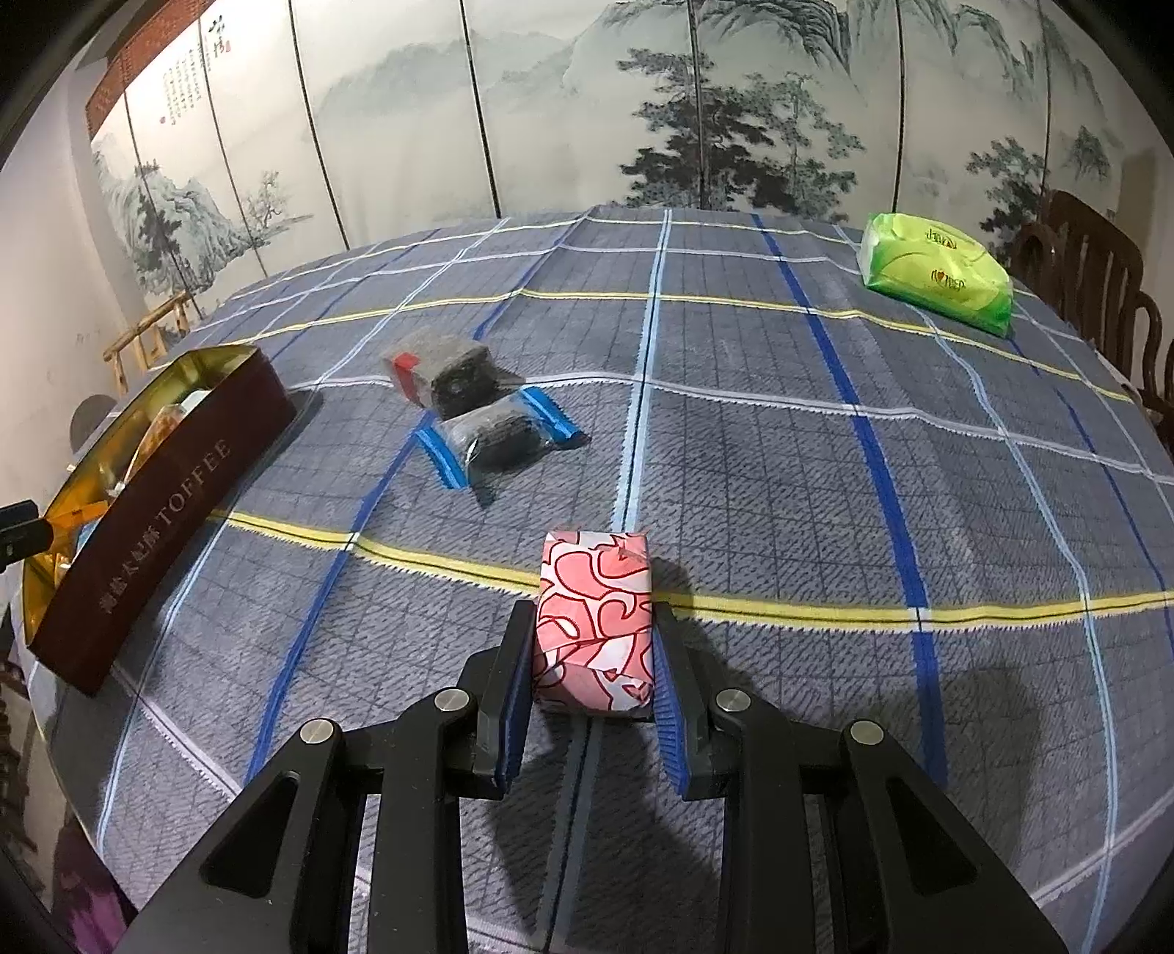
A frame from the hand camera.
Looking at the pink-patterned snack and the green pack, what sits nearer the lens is the pink-patterned snack.
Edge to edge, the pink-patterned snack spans 1 inch.
